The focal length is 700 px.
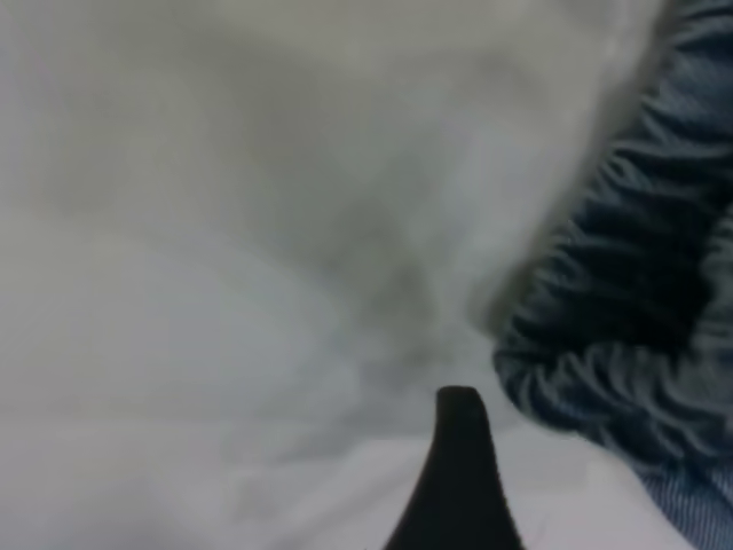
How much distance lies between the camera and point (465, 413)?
0.113 meters

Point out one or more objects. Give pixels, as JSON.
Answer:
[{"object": "waistband", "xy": [624, 321]}]

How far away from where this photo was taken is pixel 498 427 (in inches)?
8.10

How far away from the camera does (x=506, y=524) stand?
0.085 meters

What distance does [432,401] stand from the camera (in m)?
0.208

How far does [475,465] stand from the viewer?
9.8cm

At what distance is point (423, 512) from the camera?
0.284ft

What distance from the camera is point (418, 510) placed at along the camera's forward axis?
8.7 centimetres
